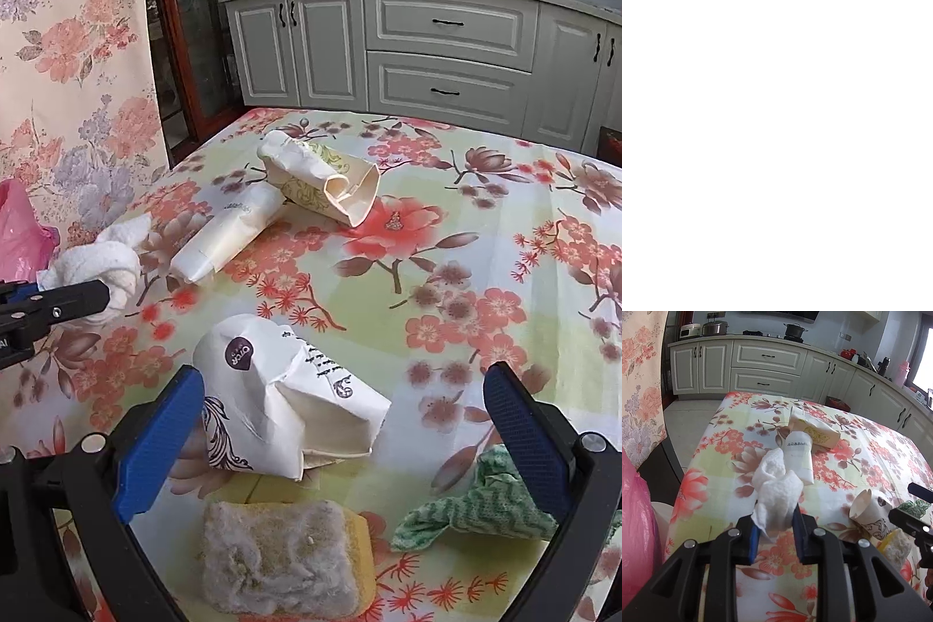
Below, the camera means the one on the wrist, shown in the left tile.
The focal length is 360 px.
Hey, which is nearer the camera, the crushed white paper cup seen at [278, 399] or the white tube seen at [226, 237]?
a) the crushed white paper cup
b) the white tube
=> a
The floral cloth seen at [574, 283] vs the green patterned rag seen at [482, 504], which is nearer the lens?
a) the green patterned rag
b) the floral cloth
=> a
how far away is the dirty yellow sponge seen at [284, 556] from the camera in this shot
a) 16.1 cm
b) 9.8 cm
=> b
